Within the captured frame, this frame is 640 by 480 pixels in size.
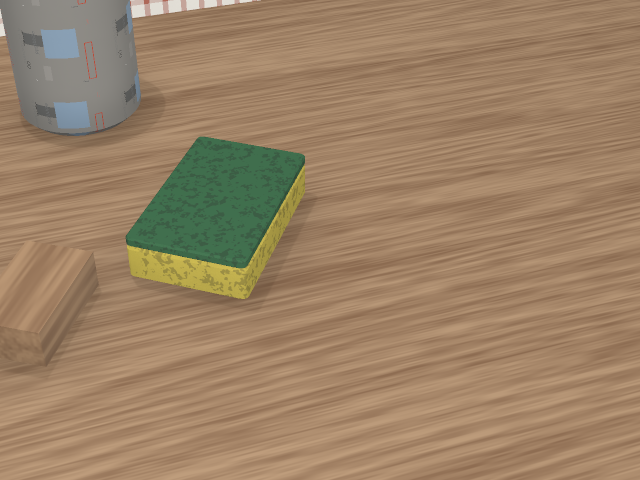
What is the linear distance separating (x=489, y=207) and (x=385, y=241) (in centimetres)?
7.7

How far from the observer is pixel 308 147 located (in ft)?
2.303

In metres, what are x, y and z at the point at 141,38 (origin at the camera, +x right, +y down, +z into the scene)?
(-0.144, -0.163, 0.825)

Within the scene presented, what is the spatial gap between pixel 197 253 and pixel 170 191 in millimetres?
61

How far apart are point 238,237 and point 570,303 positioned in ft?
0.628

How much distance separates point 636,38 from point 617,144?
16.6 cm

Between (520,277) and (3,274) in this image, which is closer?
(3,274)

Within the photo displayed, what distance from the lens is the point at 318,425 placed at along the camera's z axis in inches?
19.95

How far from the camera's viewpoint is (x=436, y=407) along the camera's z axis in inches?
20.33

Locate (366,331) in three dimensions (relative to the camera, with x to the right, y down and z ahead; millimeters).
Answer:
(25, 50, 560)

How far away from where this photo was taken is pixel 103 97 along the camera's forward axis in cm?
69.4

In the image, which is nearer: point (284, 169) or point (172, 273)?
point (172, 273)

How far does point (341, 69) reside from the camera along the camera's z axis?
0.787m

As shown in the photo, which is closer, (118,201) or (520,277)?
(520,277)

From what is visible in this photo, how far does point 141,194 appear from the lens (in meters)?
0.658

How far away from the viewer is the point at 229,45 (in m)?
0.817

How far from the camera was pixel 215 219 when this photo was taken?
1.932 feet
